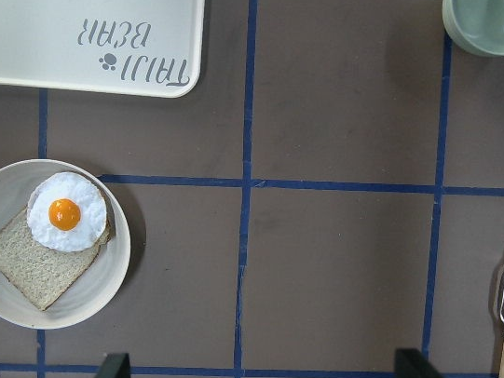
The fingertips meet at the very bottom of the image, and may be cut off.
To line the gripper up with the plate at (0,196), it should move 0.279 m to the left and 0.027 m up.
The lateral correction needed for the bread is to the left.
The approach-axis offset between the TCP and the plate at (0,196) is 0.351 m.
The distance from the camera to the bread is 0.511 m.
